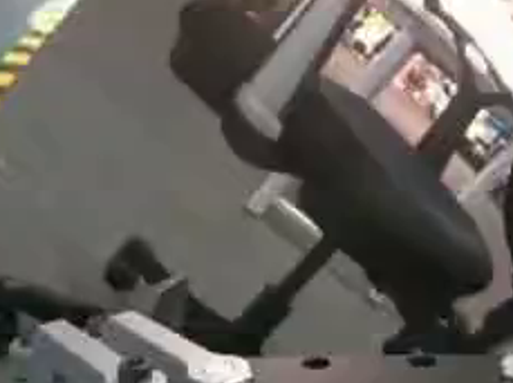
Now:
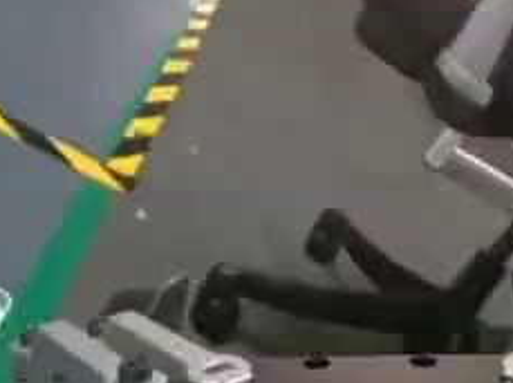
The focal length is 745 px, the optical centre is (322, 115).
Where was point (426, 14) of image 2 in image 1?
[235, 50]
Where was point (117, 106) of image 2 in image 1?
out of view
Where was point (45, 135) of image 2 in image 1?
out of view
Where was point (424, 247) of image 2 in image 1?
[230, 290]
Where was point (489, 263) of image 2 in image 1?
[274, 300]
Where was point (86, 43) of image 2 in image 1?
out of view
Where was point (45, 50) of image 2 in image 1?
out of view
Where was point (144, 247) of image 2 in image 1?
out of view
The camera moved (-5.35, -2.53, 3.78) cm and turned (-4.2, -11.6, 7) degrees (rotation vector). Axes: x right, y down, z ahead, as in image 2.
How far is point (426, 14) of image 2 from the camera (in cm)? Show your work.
Match in image 1: (235, 50)
Lens distortion: small
With the camera's turn undone = (235, 50) rotated by (4.2, 11.6, -7) degrees = (375, -3)
Shift in x = 375 - 426 = -51 px
Pixels from centre = 375 - 322 = 53 px
Depth = (focal length * move right - pixels from centre * move ahead) / shift = (745 * (-5.35) - 53 * 3.78) / (-51) = (-3985.75 - 200.34) / (-51) = -4186.09 / (-51) = 82.1 cm
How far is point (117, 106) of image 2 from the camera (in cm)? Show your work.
Match in image 1: out of view, so can't triangulate
Depth ~ 146.3 cm
